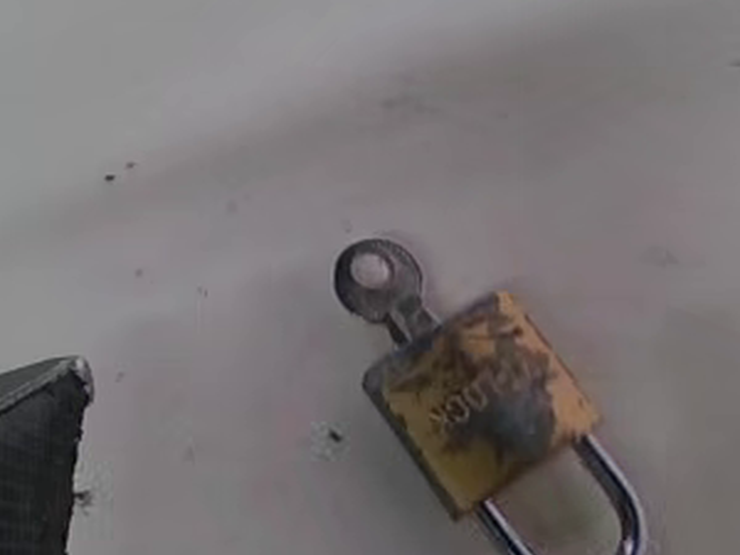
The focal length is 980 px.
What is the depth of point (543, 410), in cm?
12.4
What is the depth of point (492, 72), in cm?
15.7
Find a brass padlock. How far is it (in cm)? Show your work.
Position in the image: (479, 398)
Edges: (418, 464), (559, 360)
Span in pixels = sqrt((559 - 418)^2 + (464 - 360)^2) = 175 px
True span: about 2.3 cm
Depth = focal length * true span / span in pixels = 980 * 2.3 / 175 = 12.9 cm
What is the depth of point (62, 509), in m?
0.094
